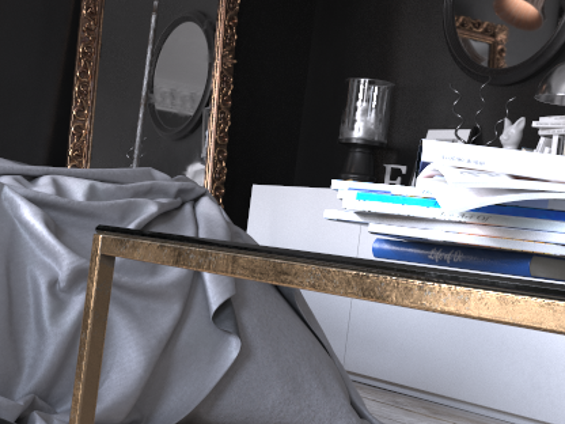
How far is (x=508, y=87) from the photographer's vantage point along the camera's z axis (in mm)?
5968

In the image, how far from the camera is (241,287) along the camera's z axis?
369 centimetres

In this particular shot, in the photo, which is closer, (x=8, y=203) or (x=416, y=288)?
(x=416, y=288)

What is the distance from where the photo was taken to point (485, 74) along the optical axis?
19.7ft

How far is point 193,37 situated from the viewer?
6.73 m

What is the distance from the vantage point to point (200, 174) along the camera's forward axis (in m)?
6.72

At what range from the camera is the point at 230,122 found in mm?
6823

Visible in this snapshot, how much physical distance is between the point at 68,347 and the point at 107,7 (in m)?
3.51

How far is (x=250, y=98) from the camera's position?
7.06 metres

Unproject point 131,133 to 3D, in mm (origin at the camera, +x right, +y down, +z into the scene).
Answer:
(-818, -423, 6470)

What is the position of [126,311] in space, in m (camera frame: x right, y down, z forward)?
(-0.44, 0.28, 3.38)

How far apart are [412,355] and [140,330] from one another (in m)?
2.19

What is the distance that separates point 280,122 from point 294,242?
129 cm

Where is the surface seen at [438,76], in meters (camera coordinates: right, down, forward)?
(0.79, -0.70, 6.37)

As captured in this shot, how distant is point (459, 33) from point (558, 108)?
30.6 inches

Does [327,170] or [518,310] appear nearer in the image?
[518,310]

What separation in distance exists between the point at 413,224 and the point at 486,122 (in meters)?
4.92

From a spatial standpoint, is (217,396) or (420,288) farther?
(217,396)

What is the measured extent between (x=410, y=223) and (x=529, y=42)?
15.8 ft

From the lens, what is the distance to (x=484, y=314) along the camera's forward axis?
938 millimetres

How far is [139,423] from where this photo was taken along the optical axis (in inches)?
133

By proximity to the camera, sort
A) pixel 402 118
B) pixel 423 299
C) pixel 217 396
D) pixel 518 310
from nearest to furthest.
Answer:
1. pixel 518 310
2. pixel 423 299
3. pixel 217 396
4. pixel 402 118

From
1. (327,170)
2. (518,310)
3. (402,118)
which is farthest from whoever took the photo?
(327,170)
